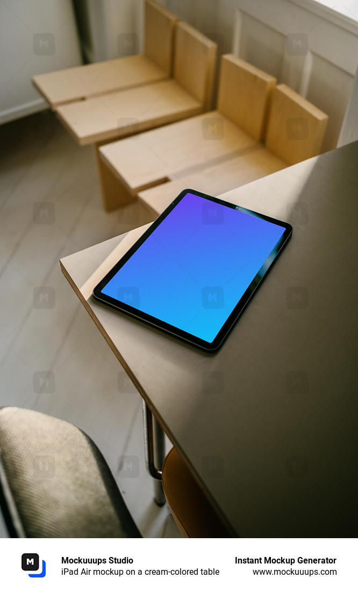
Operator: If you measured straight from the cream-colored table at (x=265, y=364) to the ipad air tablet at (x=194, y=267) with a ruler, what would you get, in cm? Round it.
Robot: Approximately 17 cm.
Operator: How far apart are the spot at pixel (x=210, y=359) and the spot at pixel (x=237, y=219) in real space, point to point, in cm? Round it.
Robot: Approximately 24 cm.
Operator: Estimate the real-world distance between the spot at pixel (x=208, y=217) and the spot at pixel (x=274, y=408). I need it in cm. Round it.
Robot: Approximately 31 cm.
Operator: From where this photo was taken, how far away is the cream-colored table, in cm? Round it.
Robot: Approximately 73 cm.
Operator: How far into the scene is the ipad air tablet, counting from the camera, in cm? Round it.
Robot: Approximately 81 cm.
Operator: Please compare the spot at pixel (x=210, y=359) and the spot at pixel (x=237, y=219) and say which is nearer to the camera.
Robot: The spot at pixel (x=210, y=359).
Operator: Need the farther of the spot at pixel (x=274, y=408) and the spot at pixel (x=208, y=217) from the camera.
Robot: The spot at pixel (x=208, y=217).
